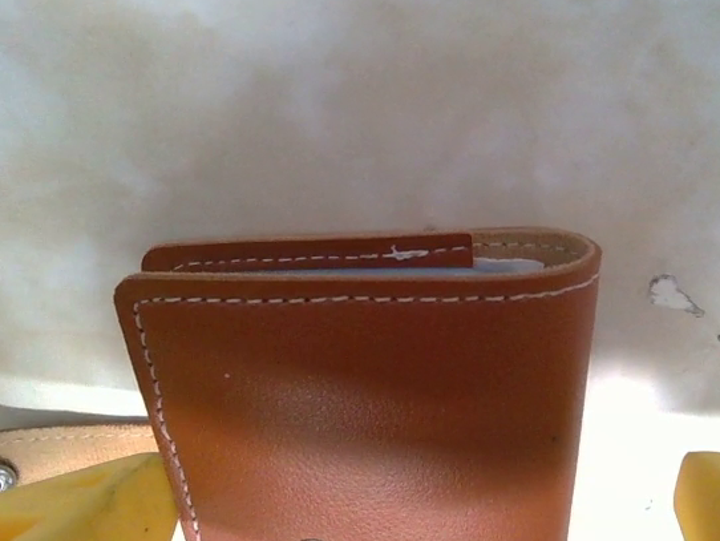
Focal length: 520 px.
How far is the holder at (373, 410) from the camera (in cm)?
8.3
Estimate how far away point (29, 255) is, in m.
0.10
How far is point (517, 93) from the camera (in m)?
0.08
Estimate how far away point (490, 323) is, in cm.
7.0
